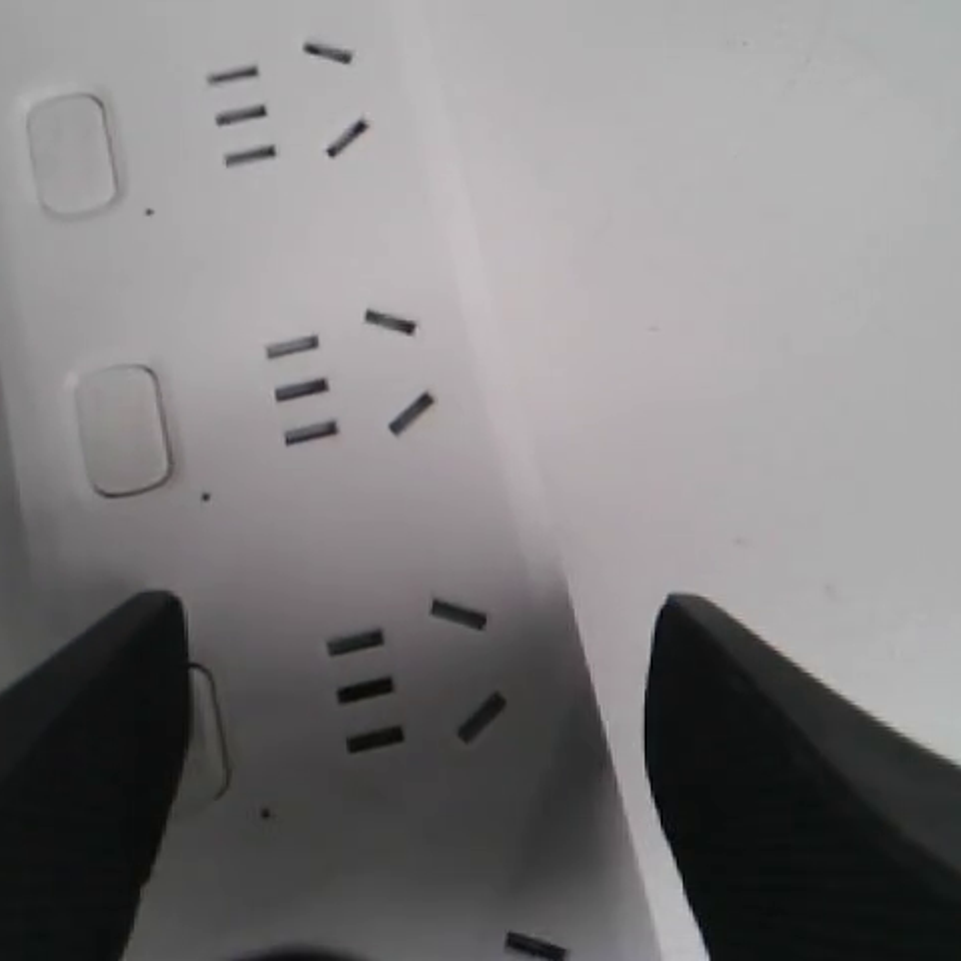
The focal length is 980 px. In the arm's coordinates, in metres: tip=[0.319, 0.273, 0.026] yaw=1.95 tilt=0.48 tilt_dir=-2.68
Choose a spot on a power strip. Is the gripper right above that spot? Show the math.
Power strip: pixel (253, 431)
Where the gripper would land: (417, 704)
Error right in the picture ≈ -0.024 m
Error up in the picture ≈ 0.037 m
Picture right, in the arm's axes = (cos(yaw), sin(yaw)) = (cos(1.95), sin(1.95)) = (-0.370, 0.929)
Picture up, in the arm's axes = (-sin(yaw), cos(yaw)) = (-0.929, -0.370)
Move = error right * picture right + error up * picture up = -0.024 * (-0.370, 0.929) + 0.037 * (-0.929, -0.370) = (-0.025, -0.036) m
New position = tip + move = (0.319, 0.273) + (-0.025, -0.036) = (0.294, 0.237) m
Distance to move = sqrt((-0.025)^2 + (-0.036)^2) = 0.044 m
Lined up (within 0.02 m)? 0.044 >= 0.02, so no
